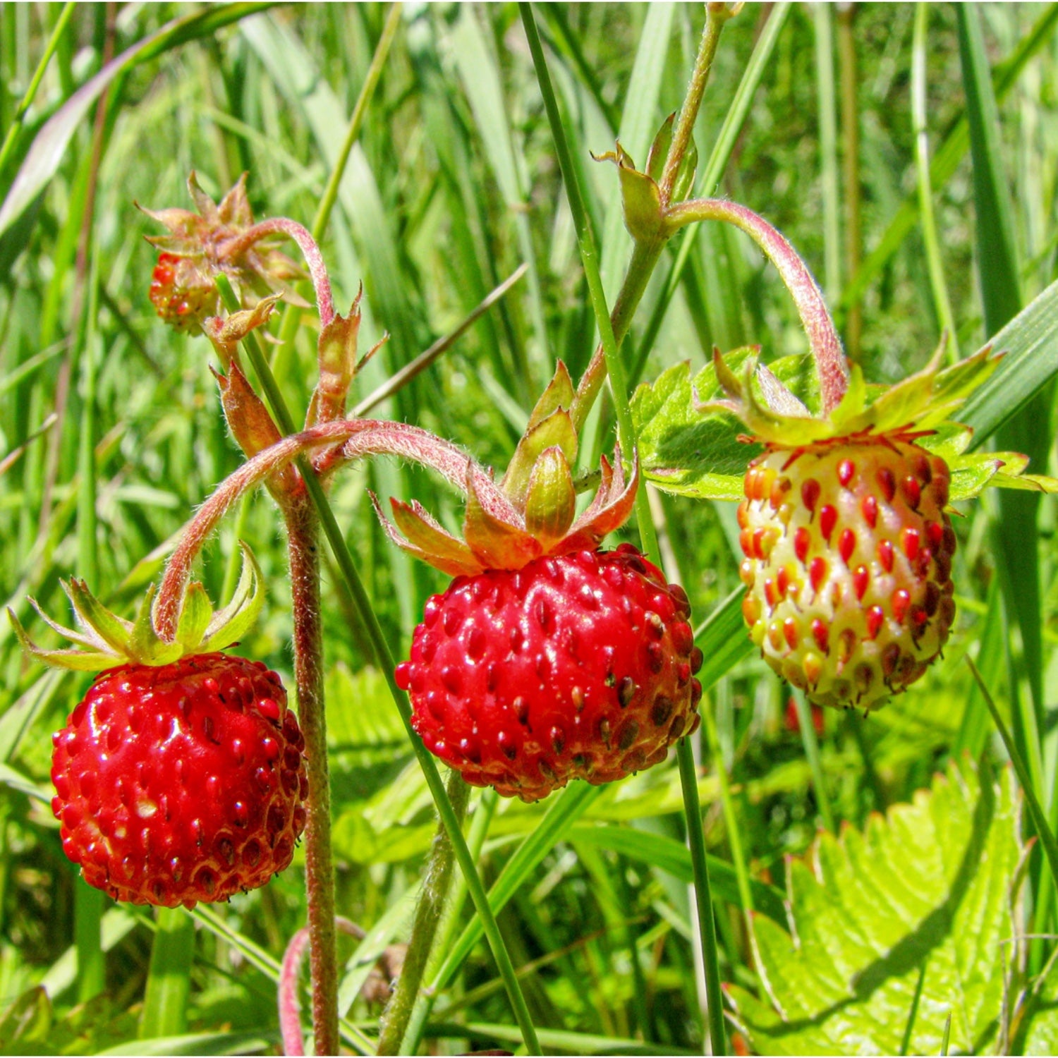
Prompt: How distant is the blade of grass located at <645, 499> from point <920, 396> in centimeters?
Response: 1.6 centimetres.

Prompt: What's the as-the-crow-flies distance from the unripe yellow strawberry located at <848, 564> to the wild strawberry located at <547, 626> in centimeters?
Response: 1.4 centimetres.

Prompt: Looking at this photo, what's the depth of the curved pink stem located at <304, 444> in centimeters?
Response: 8.7 centimetres.

Prompt: For this image, is point <594, 693> less than 15 centimetres away from the camera? Reply YES or NO.
Response: YES.

